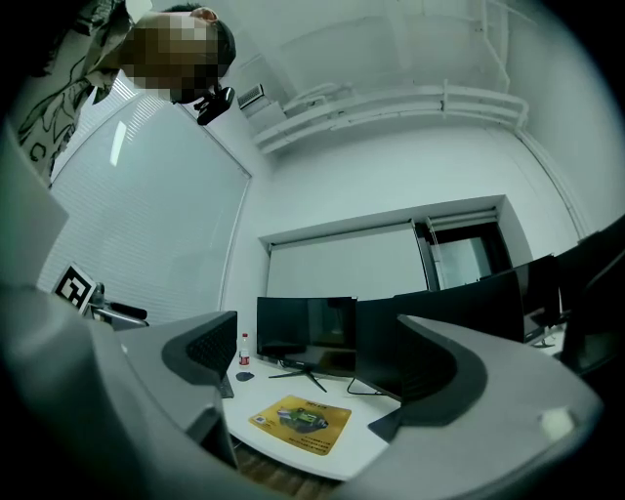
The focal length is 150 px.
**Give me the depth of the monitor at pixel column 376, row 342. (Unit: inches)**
The camera is 16.6 inches from the monitor at pixel column 376, row 342.

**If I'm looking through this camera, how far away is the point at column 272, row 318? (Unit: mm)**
792 millimeters, roughly.

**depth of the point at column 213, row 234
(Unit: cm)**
Maybe 94.3 centimeters.

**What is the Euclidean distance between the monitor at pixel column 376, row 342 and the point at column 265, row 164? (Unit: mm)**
Close to 1885 millimeters.

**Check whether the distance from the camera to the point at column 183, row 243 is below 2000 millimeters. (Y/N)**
Y

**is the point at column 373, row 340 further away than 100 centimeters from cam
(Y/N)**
N

